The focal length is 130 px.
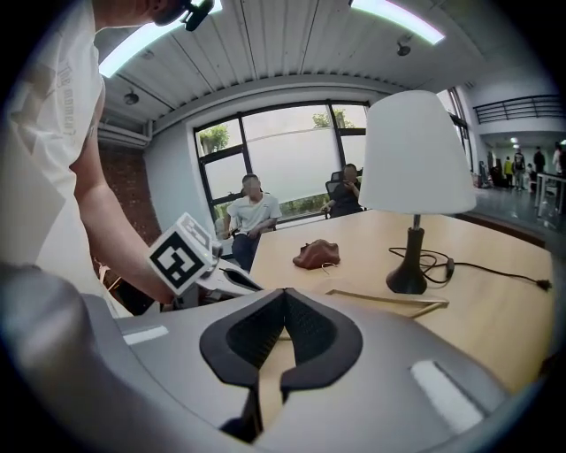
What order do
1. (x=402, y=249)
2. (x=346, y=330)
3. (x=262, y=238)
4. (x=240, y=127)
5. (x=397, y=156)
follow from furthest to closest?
(x=240, y=127) > (x=262, y=238) > (x=402, y=249) > (x=397, y=156) > (x=346, y=330)

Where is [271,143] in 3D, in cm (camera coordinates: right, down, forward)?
(-24.5, -141.7, 215.5)

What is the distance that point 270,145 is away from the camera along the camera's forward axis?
2.161 metres

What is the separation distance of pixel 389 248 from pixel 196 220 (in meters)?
2.612

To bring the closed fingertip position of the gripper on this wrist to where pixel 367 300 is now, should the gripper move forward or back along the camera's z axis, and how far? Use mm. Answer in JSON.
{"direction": "forward", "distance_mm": 123}

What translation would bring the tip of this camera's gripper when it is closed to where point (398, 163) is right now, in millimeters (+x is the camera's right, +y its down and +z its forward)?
(154, -132, 28)

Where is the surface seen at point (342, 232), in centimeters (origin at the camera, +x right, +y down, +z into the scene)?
(27.1, 4.2, 60.4)

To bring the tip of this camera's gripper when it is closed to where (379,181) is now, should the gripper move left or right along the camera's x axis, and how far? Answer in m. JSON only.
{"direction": "right", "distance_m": 0.142}

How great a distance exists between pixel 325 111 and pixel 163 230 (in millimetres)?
3904

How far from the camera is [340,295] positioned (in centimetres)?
26.7

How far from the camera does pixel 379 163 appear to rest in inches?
6.23

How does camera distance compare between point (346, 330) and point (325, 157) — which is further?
point (325, 157)

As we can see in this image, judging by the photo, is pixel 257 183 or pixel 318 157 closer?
pixel 257 183

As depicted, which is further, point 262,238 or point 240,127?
point 240,127

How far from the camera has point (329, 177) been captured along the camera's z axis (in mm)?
2356

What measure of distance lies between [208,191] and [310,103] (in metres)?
2.526

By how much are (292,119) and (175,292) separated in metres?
2.773

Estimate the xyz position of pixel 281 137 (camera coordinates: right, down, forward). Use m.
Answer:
(-0.073, -1.535, 2.138)

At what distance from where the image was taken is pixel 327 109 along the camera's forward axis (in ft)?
6.541

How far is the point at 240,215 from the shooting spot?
148.9 cm

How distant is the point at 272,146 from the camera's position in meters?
2.168

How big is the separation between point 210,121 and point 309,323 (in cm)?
304.2

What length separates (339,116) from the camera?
2068mm

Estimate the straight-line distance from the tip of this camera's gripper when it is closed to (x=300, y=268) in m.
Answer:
0.318

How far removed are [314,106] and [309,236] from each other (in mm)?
2669

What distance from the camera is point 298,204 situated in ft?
8.066

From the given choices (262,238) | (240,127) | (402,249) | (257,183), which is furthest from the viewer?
(240,127)
